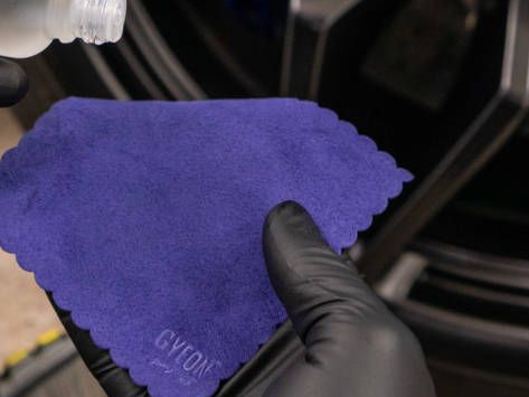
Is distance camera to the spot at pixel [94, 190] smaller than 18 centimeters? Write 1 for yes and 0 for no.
0
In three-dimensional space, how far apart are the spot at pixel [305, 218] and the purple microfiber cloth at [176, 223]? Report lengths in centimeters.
About 3.6 centimeters.
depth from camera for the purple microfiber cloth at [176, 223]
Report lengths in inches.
About 16.2 inches.
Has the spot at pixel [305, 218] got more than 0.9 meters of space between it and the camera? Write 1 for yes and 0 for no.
0
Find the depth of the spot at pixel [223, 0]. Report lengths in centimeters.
About 56.3 centimeters.
